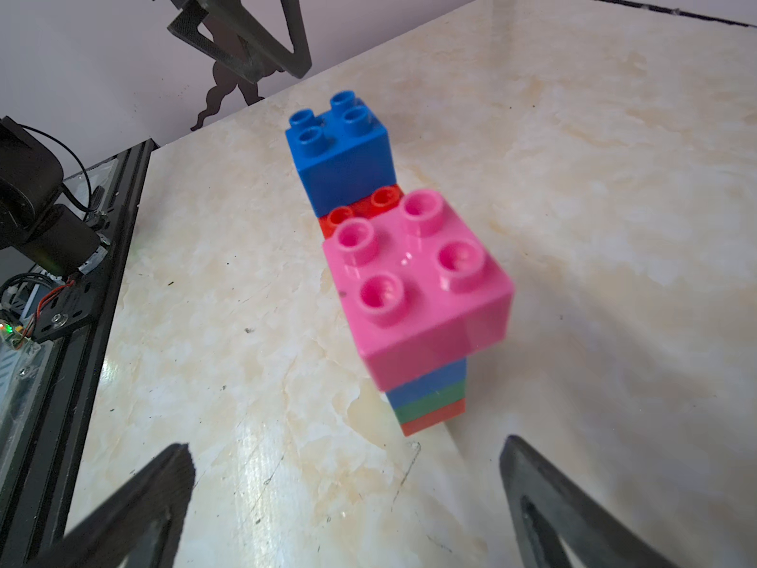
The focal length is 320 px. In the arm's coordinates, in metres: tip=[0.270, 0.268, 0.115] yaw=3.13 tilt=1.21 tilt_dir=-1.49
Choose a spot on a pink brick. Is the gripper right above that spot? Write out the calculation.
Pink brick: at (418, 289)
Spot straight below the gripper: (392, 517)
Offset right in the image ≈ 0.026 m
Offset up in the image ≈ 0.014 m
Image right, in the arm's axes = (cos(yaw), sin(yaw)) = (cos(3.13), sin(3.13)) = (-1.000, 0.012)
Image up, in the arm's axes = (-sin(yaw), cos(yaw)) = (-0.012, -1.000)
Move = offset right × image right + offset up × image up = 0.026 × (-1.000, 0.012) + 0.014 × (-0.012, -1.000) = (-0.026, -0.014) m
Target = tip + move = (0.270, 0.268) + (-0.026, -0.014) = (0.244, 0.254) m
Length of the move = √((-0.026)² + (-0.014)²) = 0.030 m
Lined up (within 0.02 m)? 0.030 ≥ 0.02, so no
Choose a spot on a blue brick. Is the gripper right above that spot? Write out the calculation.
Blue brick: at (340, 148)
Spot straight below the gripper: (392, 517)
Offset right in the image ≈ 0.009 m, ignoring height (the point only appears left of the landing spot because of the viewpoint)
Offset up in the image ≈ 0.071 m
Image right, in the arm's axes = (cos(yaw), sin(yaw)) = (cos(3.13), sin(3.13)) = (-1.000, 0.012)
Image up, in the arm's axes = (-sin(yaw), cos(yaw)) = (-0.012, -1.000)
Move = offset right × image right + offset up × image up = 0.009 × (-1.000, 0.012) + 0.071 × (-0.012, -1.000) = (-0.010, -0.071) m
Target = tip + move = (0.270, 0.268) + (-0.010, -0.071) = (0.260, 0.197) m
Length of the move = √((-0.010)² + (-0.071)²) = 0.072 m
Lined up (within 0.02 m)? 0.072 ≥ 0.02, so no
